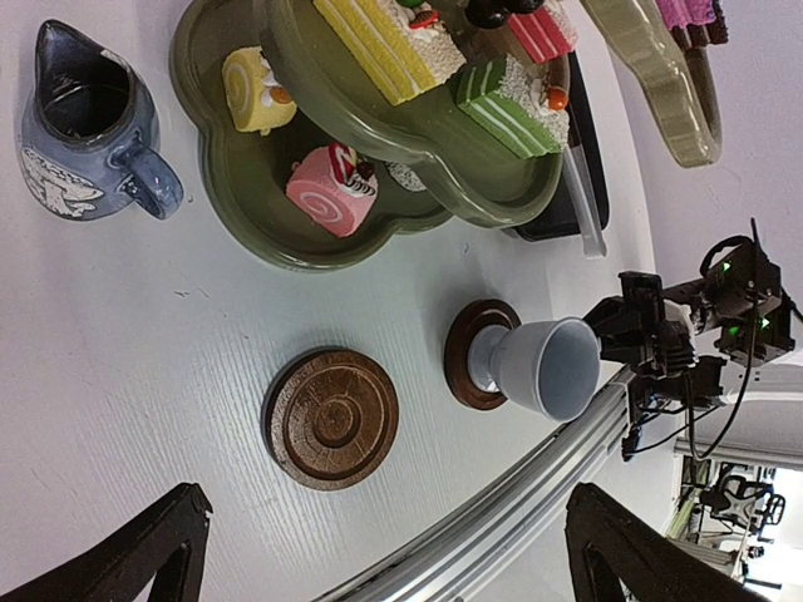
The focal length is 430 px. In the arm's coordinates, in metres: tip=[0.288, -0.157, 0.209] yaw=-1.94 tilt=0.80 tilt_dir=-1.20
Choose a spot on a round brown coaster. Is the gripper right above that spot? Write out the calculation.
Round brown coaster: pixel (330, 425)
Spot straight below the gripper: (198, 390)
Offset right in the image ≈ 0.096 m
Offset up in the image ≈ -0.032 m
Image right, in the arm's axes = (cos(yaw), sin(yaw)) = (cos(-1.94), sin(-1.94)) = (-0.361, -0.933)
Image up, in the arm's axes = (-sin(yaw), cos(yaw)) = (0.933, -0.361)
Move = offset right × image right + offset up × image up = 0.096 × (-0.361, -0.933) + (-0.032) × (0.933, -0.361) = (-0.065, -0.078) m
Goal = tip + move = (0.288, -0.157) + (-0.065, -0.078) = (0.223, -0.235) m
Distance to move = √((-0.065)² + (-0.078)²) = 0.102 m
Lined up (within 0.02 m)? 0.102 ≥ 0.02, so no
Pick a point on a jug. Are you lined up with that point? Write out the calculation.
Jug: pixel (90, 162)
Spot straight below the gripper: (198, 390)
Offset right in the image ≈ -0.075 m
Offset up in the image ≈ 0.119 m
Image right, in the arm's axes = (cos(yaw), sin(yaw)) = (cos(-1.94), sin(-1.94)) = (-0.361, -0.933)
Image up, in the arm's axes = (-sin(yaw), cos(yaw)) = (0.933, -0.361)
Move = offset right × image right + offset up × image up = -0.075 × (-0.361, -0.933) + 0.119 × (0.933, -0.361) = (0.138, 0.027) m
Goal = tip + move = (0.288, -0.157) + (0.138, 0.027) = (0.426, -0.130) m
Distance to move = √(0.138² + 0.027²) = 0.141 m
Lined up (within 0.02 m)? 0.141 ≥ 0.02, so no
